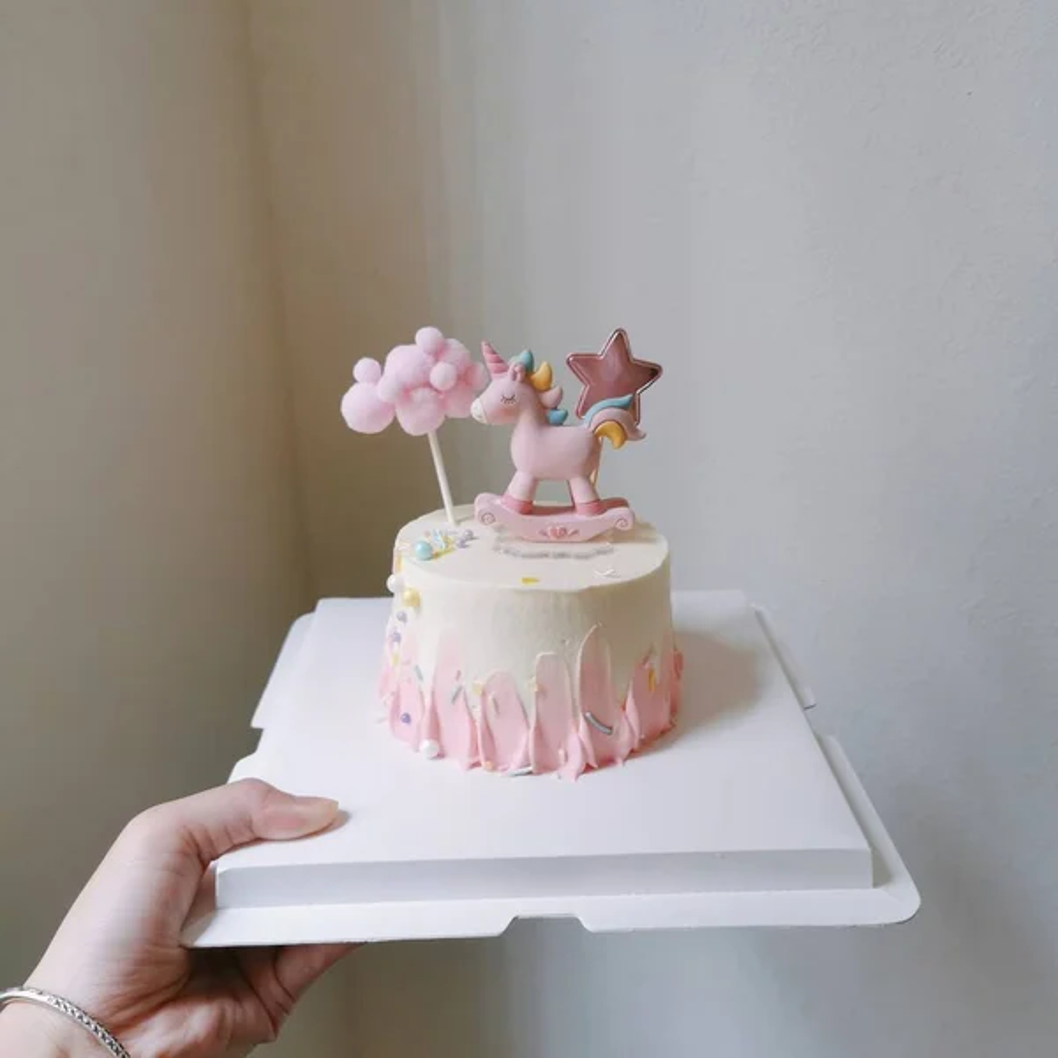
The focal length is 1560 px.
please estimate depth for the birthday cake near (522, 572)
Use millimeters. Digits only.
579

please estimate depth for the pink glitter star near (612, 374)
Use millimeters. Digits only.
607

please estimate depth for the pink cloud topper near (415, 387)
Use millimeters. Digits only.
592

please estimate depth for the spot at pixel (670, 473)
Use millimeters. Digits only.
786

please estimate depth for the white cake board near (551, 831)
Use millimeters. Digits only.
535

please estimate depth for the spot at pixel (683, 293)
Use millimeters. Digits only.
750

